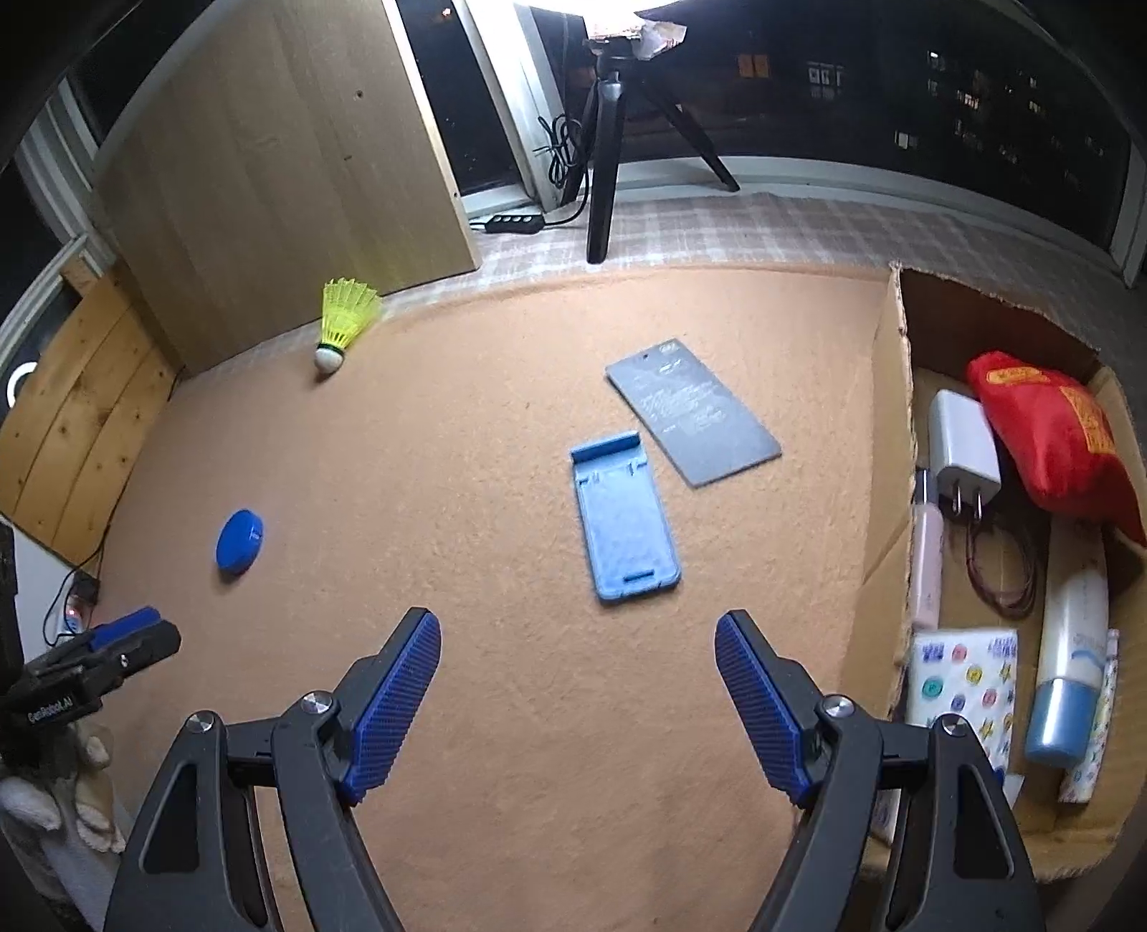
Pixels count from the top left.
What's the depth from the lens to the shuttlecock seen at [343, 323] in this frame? 32.3 centimetres or so.
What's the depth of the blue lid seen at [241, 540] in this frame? 24.8 centimetres or so.
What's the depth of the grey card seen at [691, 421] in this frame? 21.5 centimetres or so.
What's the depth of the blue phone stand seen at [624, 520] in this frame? 19.6 centimetres or so.
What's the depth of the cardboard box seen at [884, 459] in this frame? 15.2 centimetres or so.
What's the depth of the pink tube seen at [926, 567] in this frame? 13.0 centimetres or so.
